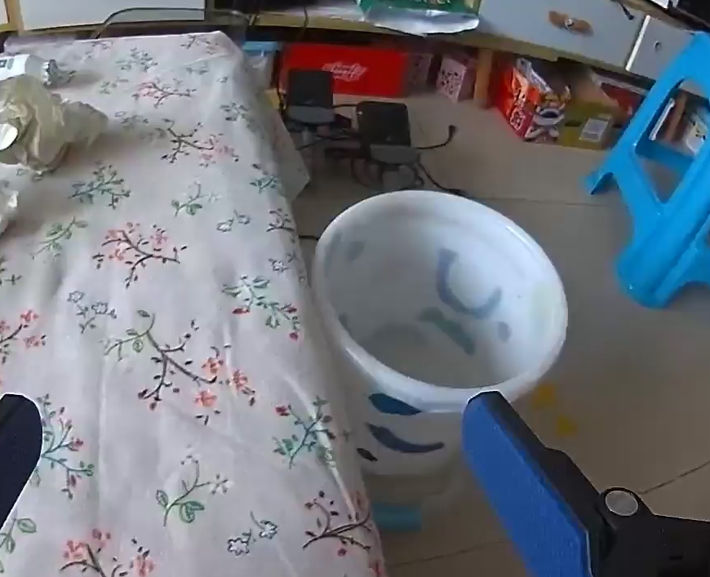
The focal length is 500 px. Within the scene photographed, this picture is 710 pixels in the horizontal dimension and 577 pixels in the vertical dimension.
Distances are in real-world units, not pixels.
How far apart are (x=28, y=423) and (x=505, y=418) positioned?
0.103m

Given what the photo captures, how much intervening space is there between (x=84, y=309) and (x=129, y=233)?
0.220ft

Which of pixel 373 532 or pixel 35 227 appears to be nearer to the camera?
pixel 373 532

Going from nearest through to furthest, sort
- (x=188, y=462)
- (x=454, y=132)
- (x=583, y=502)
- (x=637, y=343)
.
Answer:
(x=583, y=502), (x=188, y=462), (x=637, y=343), (x=454, y=132)

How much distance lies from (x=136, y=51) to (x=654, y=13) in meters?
1.222

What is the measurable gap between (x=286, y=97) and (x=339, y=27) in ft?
0.709

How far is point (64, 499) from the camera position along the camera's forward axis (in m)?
0.190

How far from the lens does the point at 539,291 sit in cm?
37.7

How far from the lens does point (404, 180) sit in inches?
36.42

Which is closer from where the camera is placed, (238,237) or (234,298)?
(234,298)

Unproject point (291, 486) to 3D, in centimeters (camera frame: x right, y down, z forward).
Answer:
(-2.7, 9.3, 22.3)

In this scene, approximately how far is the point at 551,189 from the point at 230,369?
94.3 cm

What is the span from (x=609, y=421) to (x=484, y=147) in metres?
0.645

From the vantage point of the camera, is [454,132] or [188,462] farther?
[454,132]

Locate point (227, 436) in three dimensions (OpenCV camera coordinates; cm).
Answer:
(-6.0, 7.3, 23.2)

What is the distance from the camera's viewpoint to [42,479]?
0.192 m

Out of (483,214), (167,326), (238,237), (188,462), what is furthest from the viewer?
(483,214)

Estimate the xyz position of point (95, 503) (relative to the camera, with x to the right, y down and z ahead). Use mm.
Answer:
(-114, 102, 193)

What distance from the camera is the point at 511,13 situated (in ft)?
3.091

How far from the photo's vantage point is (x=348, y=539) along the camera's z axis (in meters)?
0.212

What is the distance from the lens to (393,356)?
19.85 inches

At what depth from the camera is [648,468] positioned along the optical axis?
0.637 meters

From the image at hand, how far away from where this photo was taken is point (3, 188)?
12.01 inches
